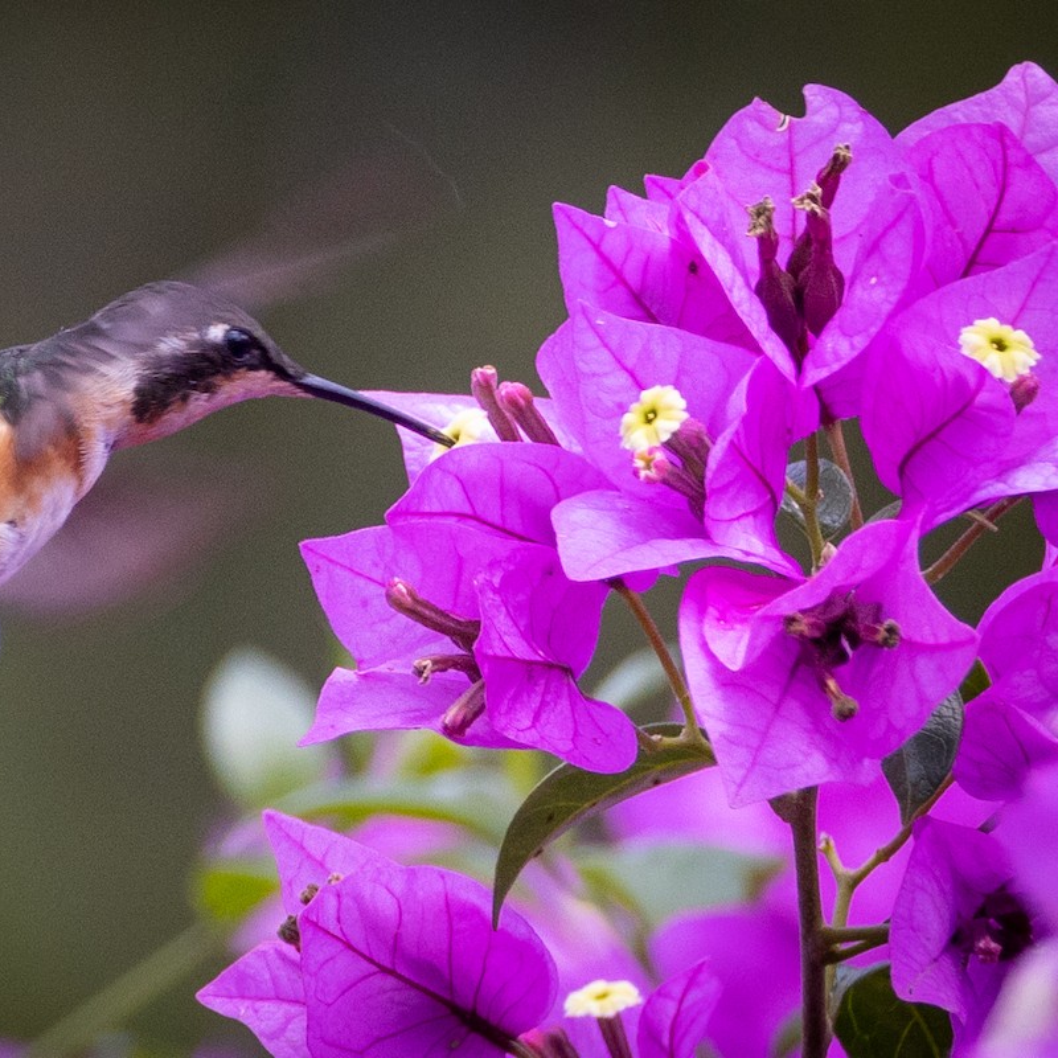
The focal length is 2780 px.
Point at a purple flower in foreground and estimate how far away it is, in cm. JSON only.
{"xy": [471, 612], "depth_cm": 23.8}
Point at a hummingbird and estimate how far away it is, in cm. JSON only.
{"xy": [17, 466], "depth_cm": 32.8}
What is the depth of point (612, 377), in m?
0.233
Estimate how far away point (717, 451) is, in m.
0.225
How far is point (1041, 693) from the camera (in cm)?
22.7
